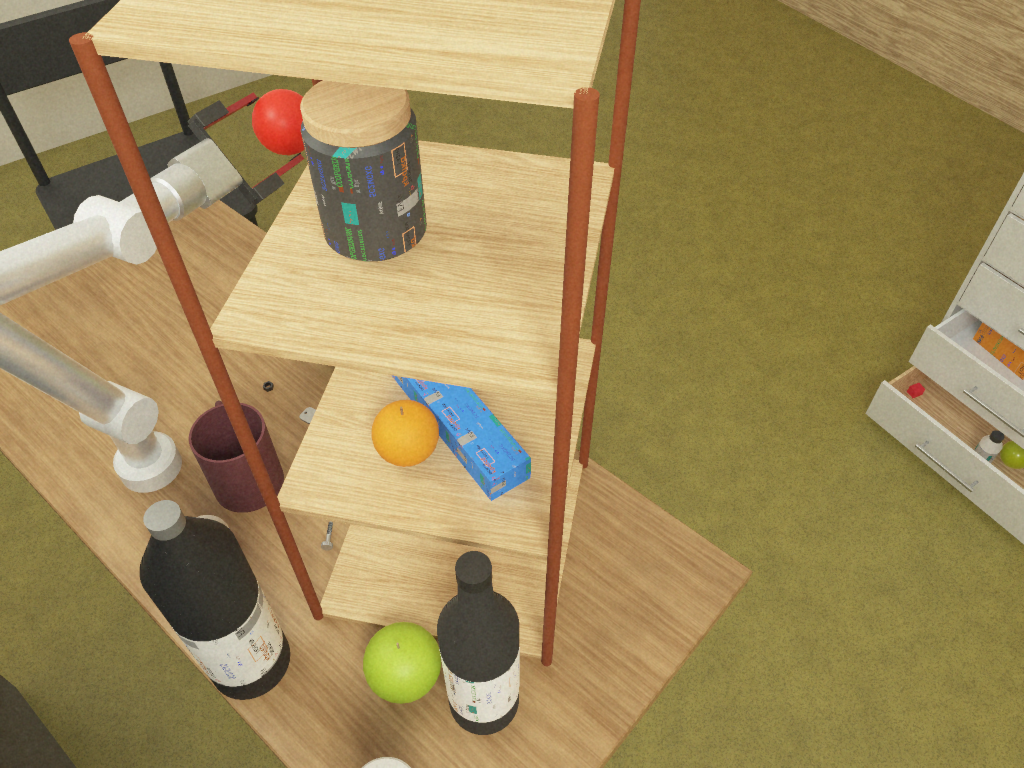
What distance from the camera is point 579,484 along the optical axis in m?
1.102

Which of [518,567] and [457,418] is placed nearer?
[457,418]

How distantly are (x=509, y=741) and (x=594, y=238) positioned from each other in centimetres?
53.8

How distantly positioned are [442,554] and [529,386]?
0.488m

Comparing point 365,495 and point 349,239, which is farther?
point 365,495

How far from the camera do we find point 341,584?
1.005m

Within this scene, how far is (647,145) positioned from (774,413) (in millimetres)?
1218

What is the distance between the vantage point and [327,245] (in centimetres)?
69.2

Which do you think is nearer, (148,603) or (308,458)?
(308,458)

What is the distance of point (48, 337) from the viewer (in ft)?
4.171

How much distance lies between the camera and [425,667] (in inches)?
34.83

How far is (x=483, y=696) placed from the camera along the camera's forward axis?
2.677 ft

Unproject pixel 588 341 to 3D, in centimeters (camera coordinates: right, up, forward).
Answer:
(8.4, 4.7, 93.7)

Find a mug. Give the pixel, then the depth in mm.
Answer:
(234, 472), 1011 mm

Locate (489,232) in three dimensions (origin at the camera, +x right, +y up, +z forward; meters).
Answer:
(-0.018, 0.124, 0.702)

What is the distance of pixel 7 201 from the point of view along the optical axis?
284.2cm

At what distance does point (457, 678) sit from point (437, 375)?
338 millimetres

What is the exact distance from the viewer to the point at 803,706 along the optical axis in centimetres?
177.3
